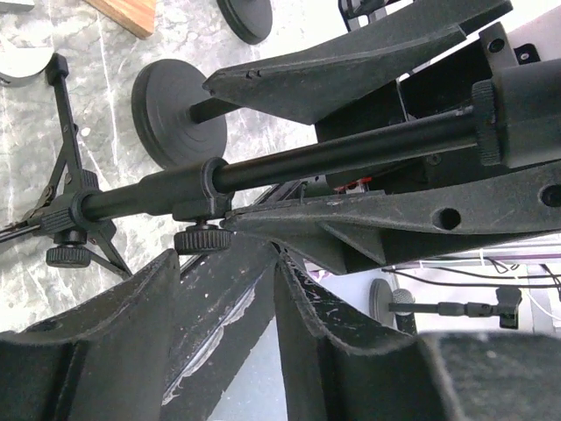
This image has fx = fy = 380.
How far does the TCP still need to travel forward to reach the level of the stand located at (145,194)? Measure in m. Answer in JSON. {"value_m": 0.026}
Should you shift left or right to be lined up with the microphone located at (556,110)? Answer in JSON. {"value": "right"}
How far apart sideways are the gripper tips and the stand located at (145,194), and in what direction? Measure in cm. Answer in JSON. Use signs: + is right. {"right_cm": -3.5}
